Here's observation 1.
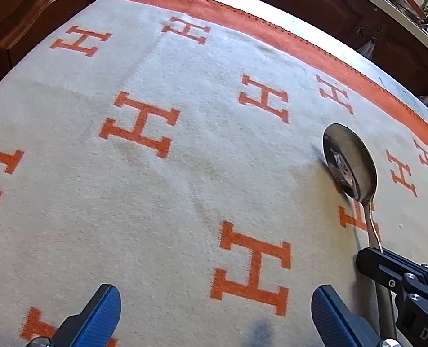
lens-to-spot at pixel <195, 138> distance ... 0.184 metres
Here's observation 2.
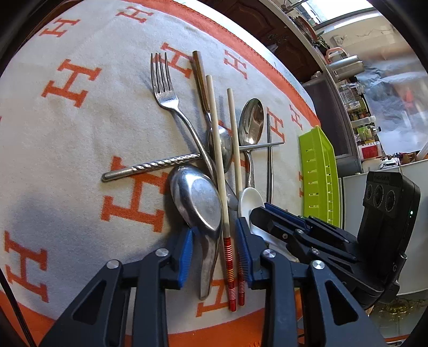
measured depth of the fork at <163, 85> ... 0.129 metres
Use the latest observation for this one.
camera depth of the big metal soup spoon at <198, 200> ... 0.112 metres
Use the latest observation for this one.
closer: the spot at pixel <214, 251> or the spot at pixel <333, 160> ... The spot at pixel <214, 251>
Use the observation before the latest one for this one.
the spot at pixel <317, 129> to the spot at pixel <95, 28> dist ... 0.231 metres
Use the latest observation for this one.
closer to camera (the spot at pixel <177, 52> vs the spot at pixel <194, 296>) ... The spot at pixel <194, 296>
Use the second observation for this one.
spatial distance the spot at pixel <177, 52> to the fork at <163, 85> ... 0.064 metres
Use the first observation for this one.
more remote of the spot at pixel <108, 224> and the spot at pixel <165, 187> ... The spot at pixel <165, 187>
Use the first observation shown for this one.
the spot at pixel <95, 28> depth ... 0.227 metres
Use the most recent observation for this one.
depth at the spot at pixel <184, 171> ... 0.121 metres
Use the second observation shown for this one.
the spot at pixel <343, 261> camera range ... 0.086 metres
